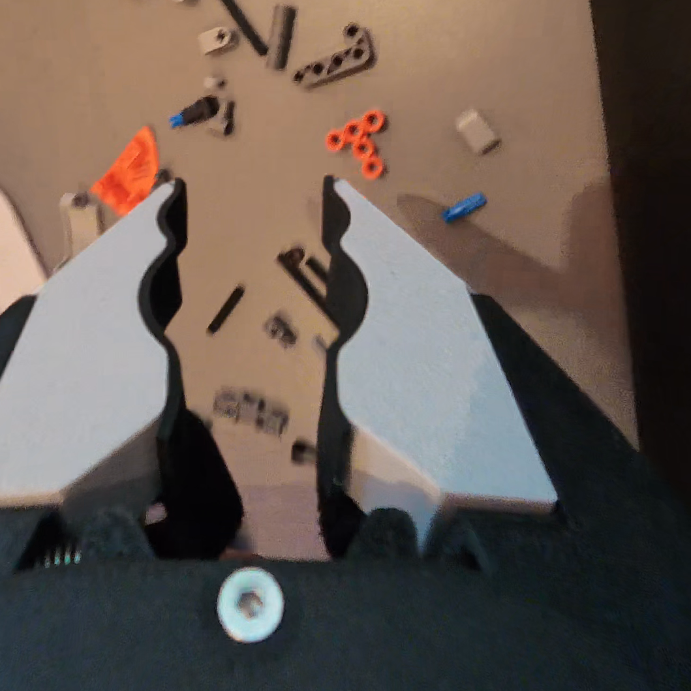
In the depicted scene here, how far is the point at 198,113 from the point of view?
0.200 meters

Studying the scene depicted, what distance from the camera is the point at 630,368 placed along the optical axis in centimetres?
21.5

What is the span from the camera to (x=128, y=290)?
0.088 m

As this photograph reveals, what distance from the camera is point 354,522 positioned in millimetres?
277

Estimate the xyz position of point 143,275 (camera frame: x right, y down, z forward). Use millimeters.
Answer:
(-38, -14, 91)

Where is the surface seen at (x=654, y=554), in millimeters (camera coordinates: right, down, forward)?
(32, 21, 69)

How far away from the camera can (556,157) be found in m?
0.186

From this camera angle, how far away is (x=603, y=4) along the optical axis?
15.4 cm

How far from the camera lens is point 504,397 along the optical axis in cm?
8.2

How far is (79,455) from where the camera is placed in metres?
0.065

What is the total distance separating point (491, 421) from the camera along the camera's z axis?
7.9 centimetres

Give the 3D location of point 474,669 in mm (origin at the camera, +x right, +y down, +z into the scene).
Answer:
(10, 26, 54)
